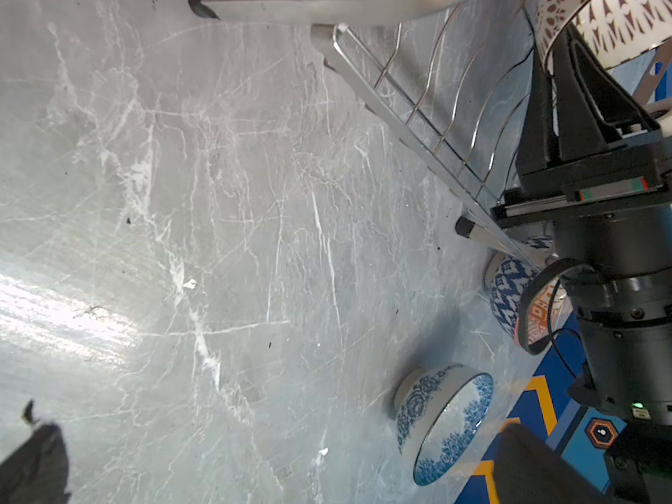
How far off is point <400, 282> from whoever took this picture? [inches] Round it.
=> 16 inches
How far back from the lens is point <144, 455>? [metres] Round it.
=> 0.28 metres
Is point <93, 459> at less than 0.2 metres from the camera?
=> No
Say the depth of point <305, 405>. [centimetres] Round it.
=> 38 centimetres
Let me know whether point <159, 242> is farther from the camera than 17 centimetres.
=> Yes
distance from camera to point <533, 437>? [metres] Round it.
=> 0.10 metres
